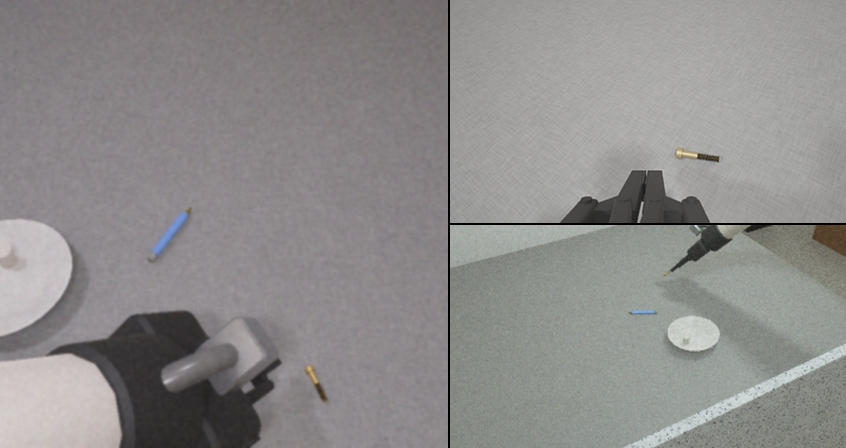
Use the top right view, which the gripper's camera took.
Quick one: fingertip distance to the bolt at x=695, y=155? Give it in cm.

6.0

